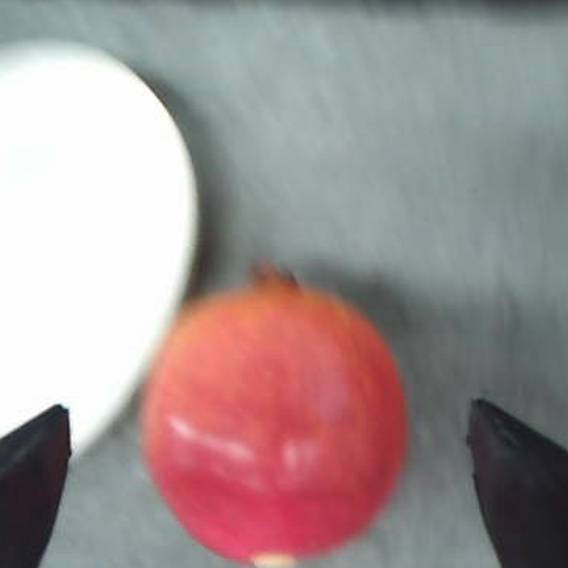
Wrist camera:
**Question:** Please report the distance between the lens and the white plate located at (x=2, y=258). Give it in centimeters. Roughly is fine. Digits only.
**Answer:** 32

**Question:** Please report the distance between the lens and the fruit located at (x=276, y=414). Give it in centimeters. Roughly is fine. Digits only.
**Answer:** 18

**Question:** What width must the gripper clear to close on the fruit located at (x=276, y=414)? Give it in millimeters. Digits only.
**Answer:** 74

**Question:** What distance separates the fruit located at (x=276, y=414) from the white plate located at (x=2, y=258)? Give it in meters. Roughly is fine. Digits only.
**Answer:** 0.20

